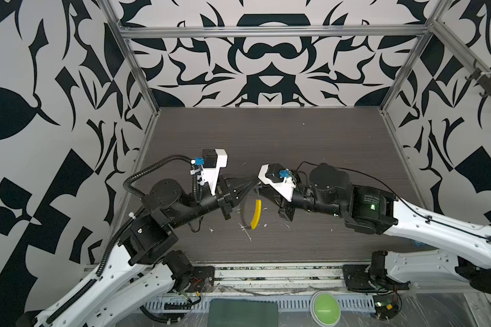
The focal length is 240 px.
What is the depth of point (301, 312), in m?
0.703
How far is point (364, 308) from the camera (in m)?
0.713
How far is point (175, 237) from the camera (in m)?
0.482
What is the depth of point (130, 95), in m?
1.055
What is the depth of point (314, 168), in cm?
46.4
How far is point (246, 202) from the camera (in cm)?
60.4
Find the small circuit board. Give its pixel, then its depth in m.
(386, 306), 0.713 m
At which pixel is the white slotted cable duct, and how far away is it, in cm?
(156, 303), 71.6 cm
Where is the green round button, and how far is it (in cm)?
(324, 308), 69.6 cm
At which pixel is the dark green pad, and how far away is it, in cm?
(240, 313), 69.7 cm
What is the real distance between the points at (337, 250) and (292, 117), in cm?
63.8
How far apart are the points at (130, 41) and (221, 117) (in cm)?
50.4
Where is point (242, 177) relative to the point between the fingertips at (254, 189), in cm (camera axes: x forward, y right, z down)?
-5.3, -2.6, -4.0
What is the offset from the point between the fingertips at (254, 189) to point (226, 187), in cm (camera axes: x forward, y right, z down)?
-8.4, -5.8, -2.4
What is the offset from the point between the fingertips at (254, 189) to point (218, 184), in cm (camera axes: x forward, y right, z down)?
-8.1, -7.4, -3.0
